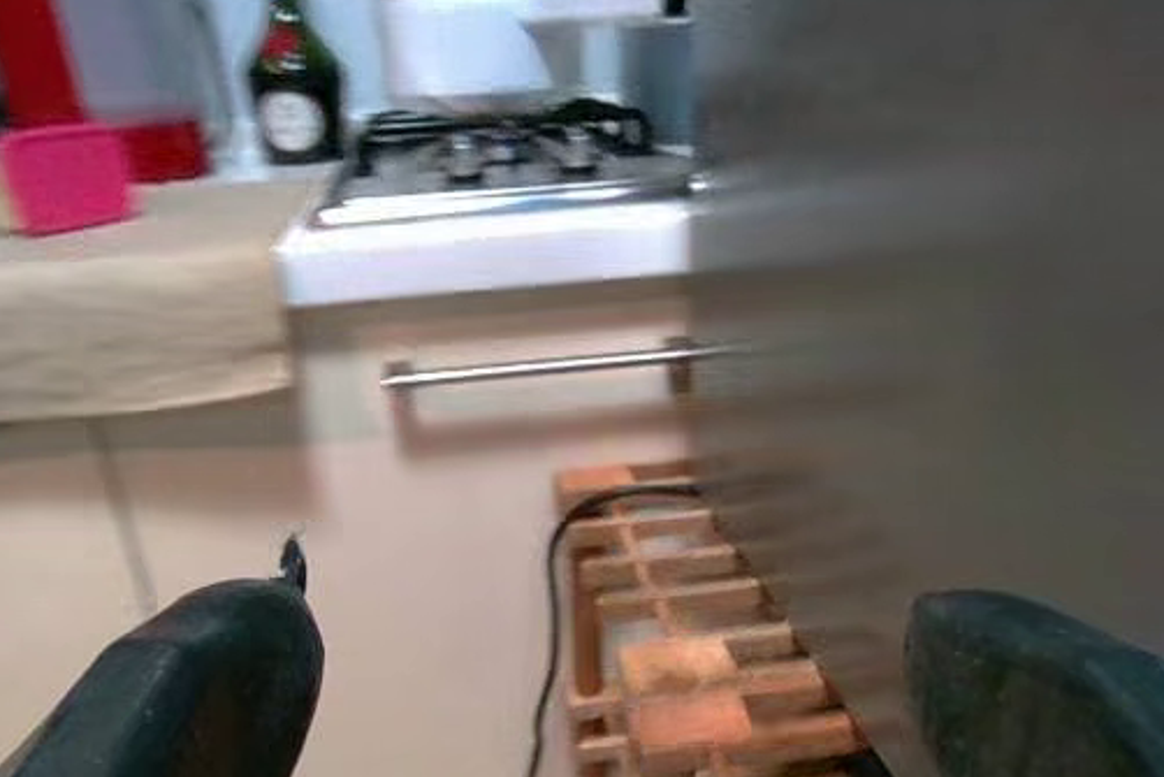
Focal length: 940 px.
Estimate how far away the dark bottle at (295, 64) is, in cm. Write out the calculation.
Physical span ≈ 8.2 cm
Opposite edges: (253, 64), (339, 64)
Apparent span = 339 - 253 = 86 px
Depth = focal length * physical span / apparent span = 940 * 8.2 / 86 = 89.6 cm
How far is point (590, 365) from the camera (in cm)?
60.5
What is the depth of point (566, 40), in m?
0.82
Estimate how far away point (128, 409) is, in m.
0.55
